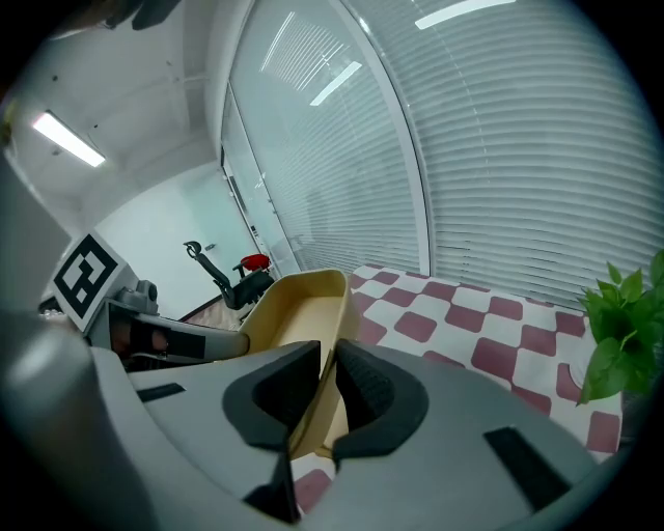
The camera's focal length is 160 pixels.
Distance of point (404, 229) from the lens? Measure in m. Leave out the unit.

0.47

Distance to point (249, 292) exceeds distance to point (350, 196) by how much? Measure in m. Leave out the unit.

0.90

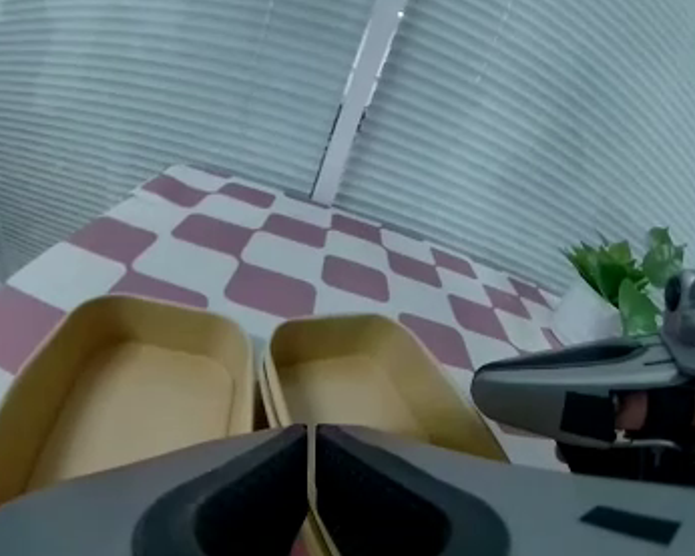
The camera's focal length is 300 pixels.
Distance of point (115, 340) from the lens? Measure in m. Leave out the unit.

0.16

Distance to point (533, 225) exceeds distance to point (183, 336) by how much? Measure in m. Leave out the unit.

0.38

